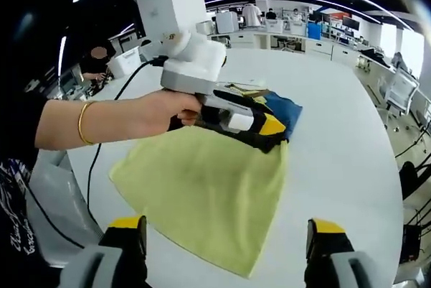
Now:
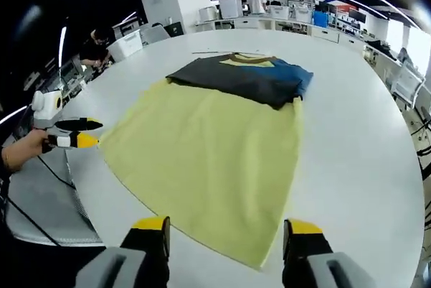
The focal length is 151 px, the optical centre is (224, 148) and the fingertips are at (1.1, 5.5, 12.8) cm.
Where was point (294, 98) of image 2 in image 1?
[281, 142]
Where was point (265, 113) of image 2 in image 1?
[256, 154]
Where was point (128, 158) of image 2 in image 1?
[142, 192]
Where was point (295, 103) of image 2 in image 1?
[281, 147]
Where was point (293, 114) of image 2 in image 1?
[280, 158]
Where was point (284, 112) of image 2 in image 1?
[272, 155]
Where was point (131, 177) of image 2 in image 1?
[147, 210]
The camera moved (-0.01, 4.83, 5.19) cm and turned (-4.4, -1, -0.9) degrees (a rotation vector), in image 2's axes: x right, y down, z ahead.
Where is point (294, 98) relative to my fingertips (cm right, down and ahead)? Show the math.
In image 1: (281, 142)
Lens distortion: too large to triangulate
Depth ≈ 22.2 cm
Right of the camera ≈ 11.5 cm
Down from the camera ≈ -8.2 cm
From the fingertips = (right, down, depth) - fingertips = (11.5, -8.2, 22.2) - (1.1, 5.5, 12.8) = (10.4, -13.7, 9.4) cm
Between the fingers? no
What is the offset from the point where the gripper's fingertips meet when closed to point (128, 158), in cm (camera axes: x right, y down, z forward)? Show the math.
In image 1: (142, 192)
Lens distortion: too large to triangulate
Depth ≈ 20.6 cm
Right of the camera ≈ -15.5 cm
Down from the camera ≈ 1.6 cm
From the fingertips = (right, down, depth) - fingertips = (-15.5, 1.6, 20.6) - (1.1, 5.5, 12.8) = (-16.6, -3.9, 7.8) cm
Between the fingers? no
